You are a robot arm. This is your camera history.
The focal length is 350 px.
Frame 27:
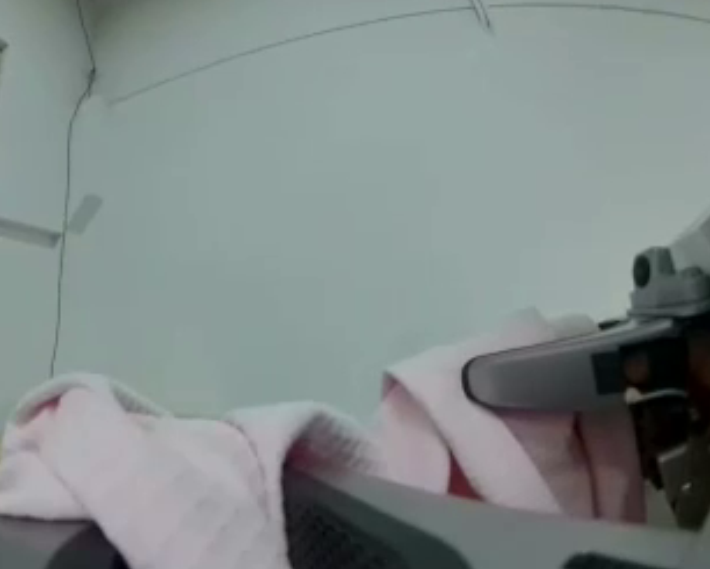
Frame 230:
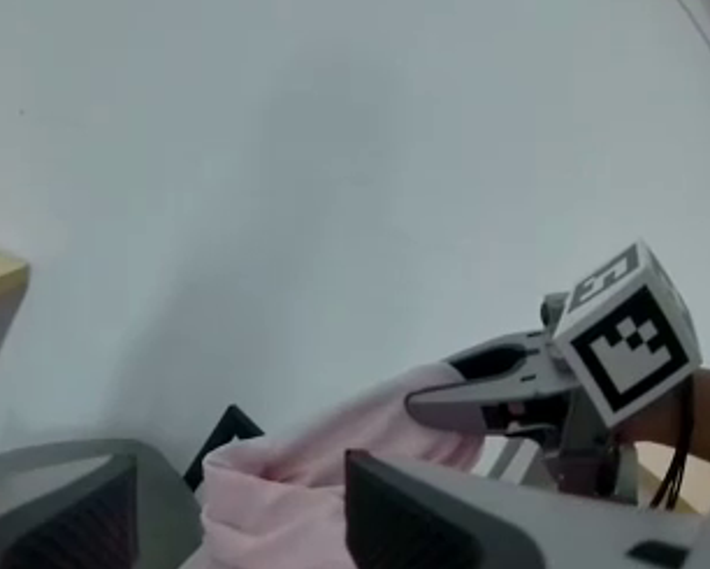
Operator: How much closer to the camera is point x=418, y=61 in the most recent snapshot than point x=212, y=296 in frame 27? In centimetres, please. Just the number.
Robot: 54.5
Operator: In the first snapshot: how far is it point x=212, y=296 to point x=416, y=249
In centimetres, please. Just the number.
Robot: 72.7
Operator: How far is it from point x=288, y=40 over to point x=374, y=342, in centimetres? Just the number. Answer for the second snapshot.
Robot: 61.9
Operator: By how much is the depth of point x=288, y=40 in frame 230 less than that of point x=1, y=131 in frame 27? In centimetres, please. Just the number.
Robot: 27.0
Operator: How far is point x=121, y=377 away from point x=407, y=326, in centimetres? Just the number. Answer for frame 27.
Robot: 112.5
